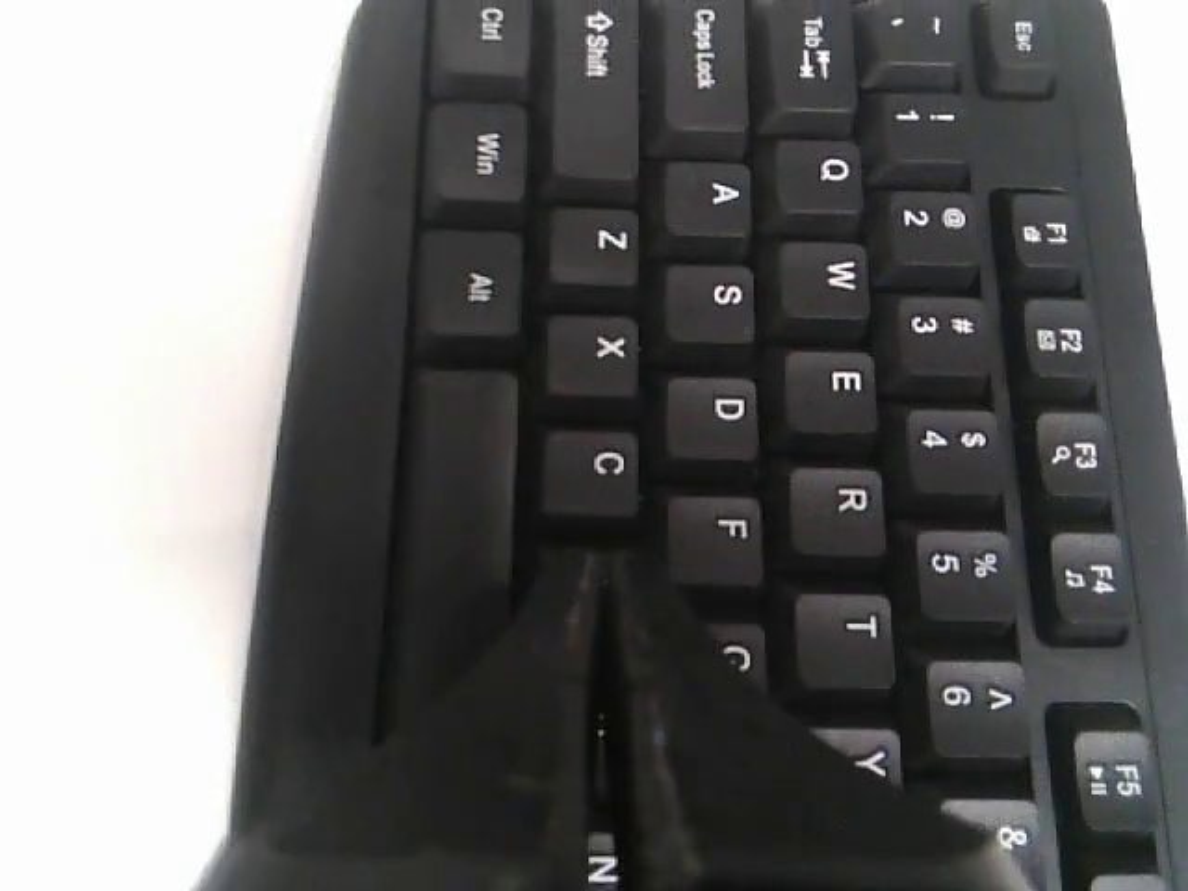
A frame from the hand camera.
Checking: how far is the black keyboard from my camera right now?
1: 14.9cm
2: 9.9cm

1

